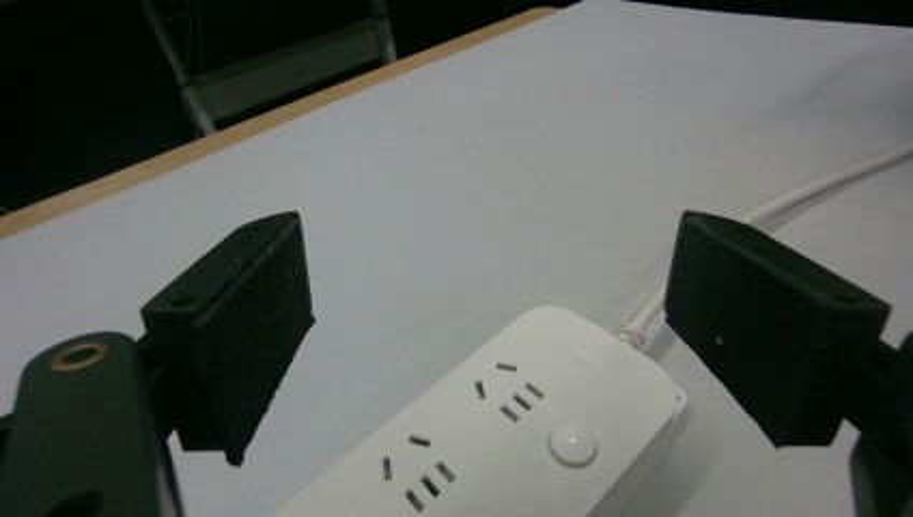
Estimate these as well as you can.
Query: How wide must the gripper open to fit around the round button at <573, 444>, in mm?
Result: around 14 millimeters
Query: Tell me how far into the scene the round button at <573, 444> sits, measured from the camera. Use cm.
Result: around 14.8 centimeters
